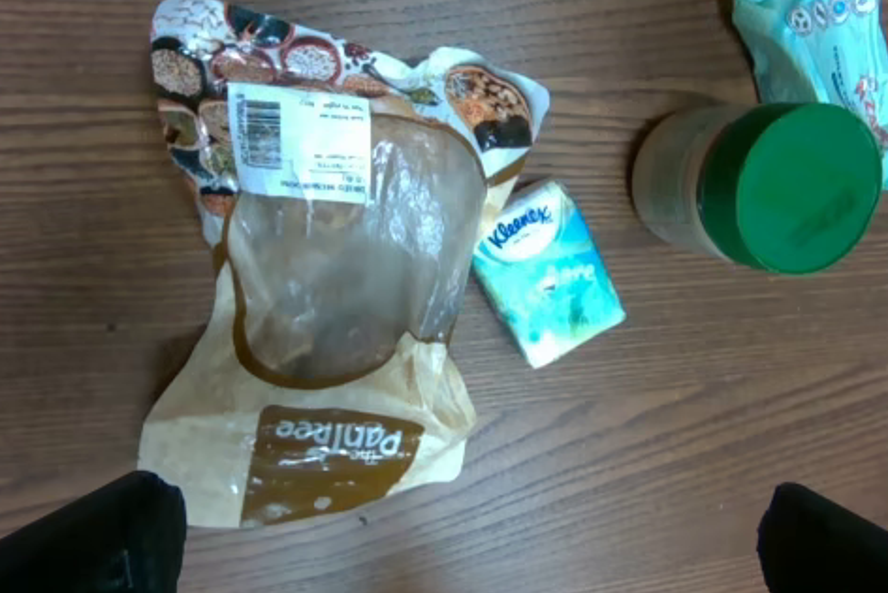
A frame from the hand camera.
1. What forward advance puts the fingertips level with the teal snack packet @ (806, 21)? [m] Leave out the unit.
0.234
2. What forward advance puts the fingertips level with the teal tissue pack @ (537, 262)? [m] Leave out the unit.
0.182
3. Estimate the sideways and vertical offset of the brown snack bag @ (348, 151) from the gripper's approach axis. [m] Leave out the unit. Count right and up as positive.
[-0.042, 0.021]
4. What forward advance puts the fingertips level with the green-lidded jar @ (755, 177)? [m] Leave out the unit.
0.152
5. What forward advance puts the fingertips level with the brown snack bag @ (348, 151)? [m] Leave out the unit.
0.149
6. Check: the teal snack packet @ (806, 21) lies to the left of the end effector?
No.
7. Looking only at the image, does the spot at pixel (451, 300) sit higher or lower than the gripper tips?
Higher.
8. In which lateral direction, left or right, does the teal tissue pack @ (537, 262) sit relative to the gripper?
right
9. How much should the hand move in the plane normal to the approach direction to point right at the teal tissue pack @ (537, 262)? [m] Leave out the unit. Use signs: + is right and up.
[0.031, -0.036]
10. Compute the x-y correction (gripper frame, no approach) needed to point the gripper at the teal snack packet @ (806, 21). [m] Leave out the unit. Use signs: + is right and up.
[0.155, 0.062]
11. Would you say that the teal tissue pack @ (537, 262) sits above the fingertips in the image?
Yes.
